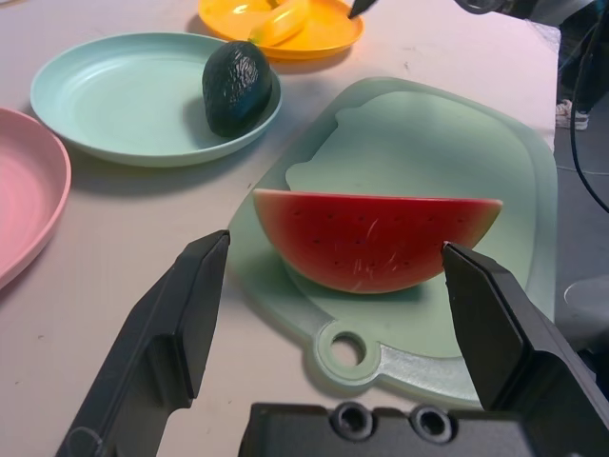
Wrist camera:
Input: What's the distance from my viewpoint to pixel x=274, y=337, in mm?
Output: About 212 mm.
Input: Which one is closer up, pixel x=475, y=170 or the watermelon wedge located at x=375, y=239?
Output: The watermelon wedge located at x=375, y=239, it seems.
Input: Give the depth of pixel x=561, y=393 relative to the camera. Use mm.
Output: The camera is 73 mm from pixel x=561, y=393.
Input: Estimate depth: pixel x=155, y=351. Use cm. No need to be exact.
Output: 8 cm from the camera.
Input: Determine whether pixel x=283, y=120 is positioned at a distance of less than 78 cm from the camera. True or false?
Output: true
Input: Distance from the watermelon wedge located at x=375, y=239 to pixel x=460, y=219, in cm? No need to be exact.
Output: Close to 5 cm.
